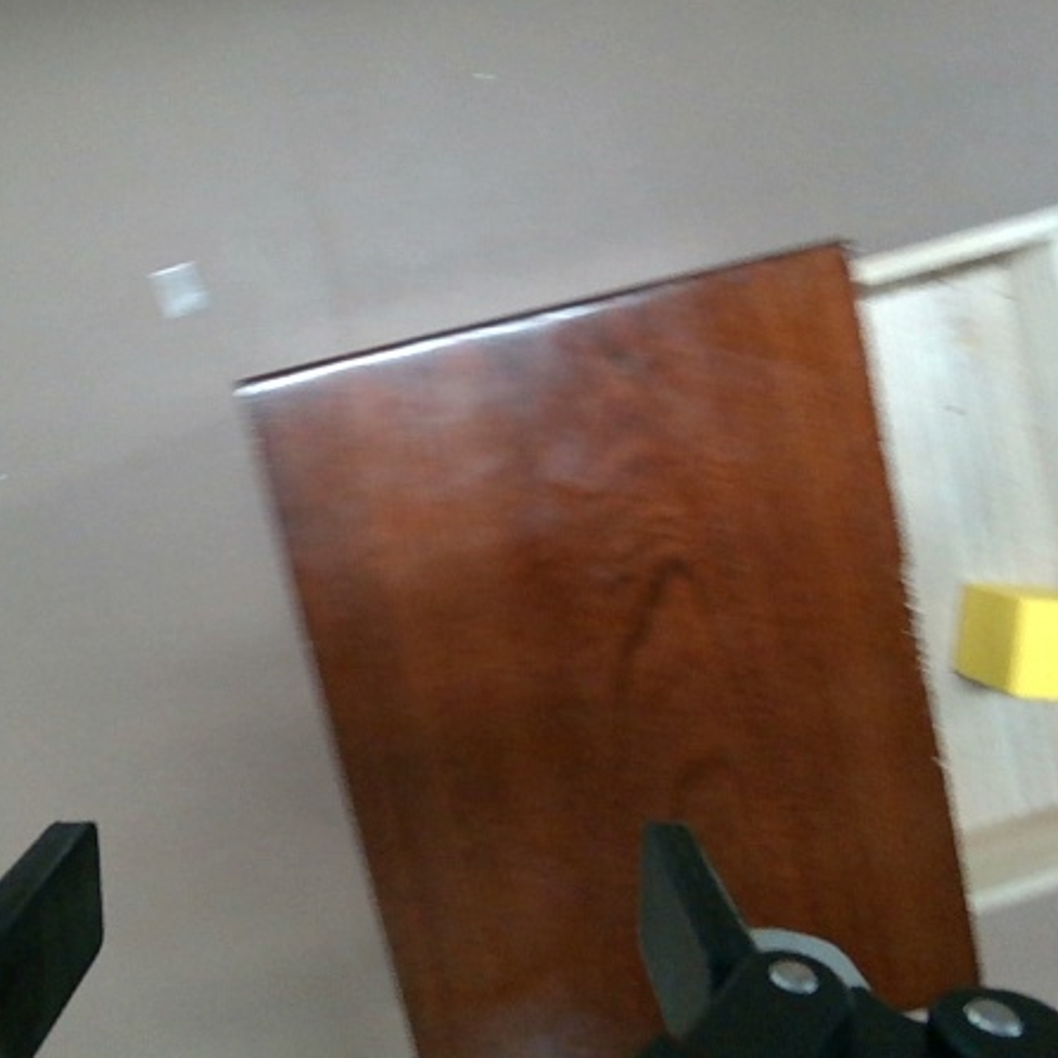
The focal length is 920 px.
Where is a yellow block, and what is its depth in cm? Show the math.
Position in the image: (1030, 641)
Opposite edges: (1032, 699), (1045, 588)
Apparent size = sqrt((1045 - 1032)**2 + (699 - 588)**2) = 112 px
True size ~ 5.5 cm
Depth = focal length * true size / apparent size = 920 * 5.5 / 112 = 45.2 cm
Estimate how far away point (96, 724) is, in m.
0.60
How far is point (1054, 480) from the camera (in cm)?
46.8
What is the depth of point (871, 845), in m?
0.40
